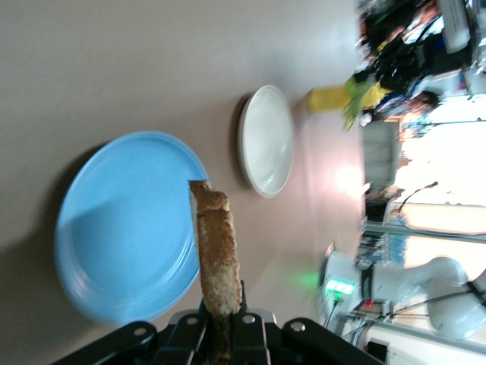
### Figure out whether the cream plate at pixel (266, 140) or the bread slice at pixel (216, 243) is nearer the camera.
the bread slice

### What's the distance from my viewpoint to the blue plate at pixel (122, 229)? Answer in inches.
12 inches

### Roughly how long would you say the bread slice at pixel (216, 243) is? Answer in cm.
6 centimetres

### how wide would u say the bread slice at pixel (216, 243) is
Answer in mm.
17 millimetres

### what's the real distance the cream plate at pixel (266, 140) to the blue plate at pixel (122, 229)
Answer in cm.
36 centimetres

